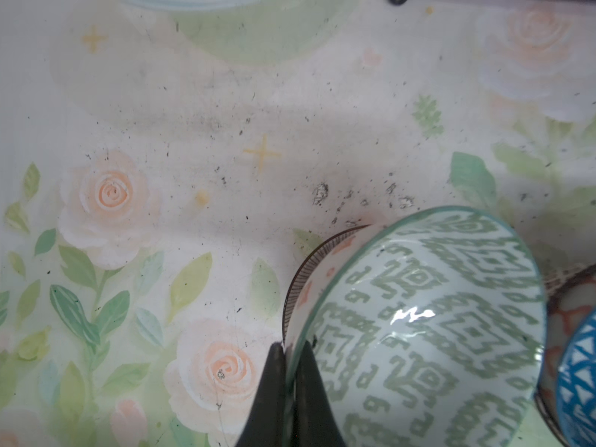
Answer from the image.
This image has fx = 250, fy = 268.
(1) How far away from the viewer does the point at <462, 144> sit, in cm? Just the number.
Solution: 20.7
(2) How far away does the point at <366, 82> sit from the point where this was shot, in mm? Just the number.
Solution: 209
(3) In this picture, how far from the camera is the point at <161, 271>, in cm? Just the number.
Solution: 21.7
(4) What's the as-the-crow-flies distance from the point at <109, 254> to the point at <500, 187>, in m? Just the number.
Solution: 0.334
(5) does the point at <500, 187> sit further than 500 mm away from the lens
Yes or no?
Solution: no
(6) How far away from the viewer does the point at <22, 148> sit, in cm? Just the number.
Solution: 22.2
